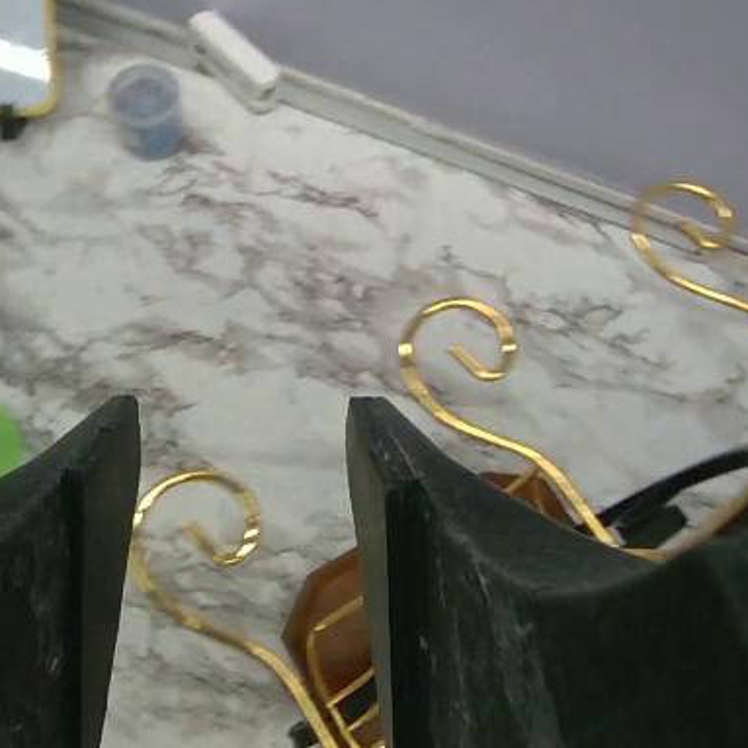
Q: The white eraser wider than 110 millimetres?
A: no
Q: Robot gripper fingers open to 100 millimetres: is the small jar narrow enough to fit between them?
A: yes
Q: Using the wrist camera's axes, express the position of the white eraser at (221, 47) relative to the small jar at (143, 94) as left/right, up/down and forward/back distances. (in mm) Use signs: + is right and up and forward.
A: (61, 52, 38)
